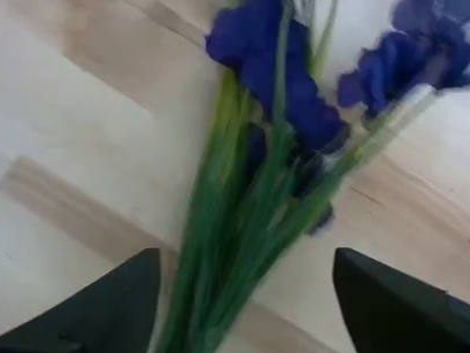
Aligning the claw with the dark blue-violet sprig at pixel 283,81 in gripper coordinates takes 1.1 cm to the right and 4.9 cm up.
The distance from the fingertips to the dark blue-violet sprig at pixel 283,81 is 6.6 cm.
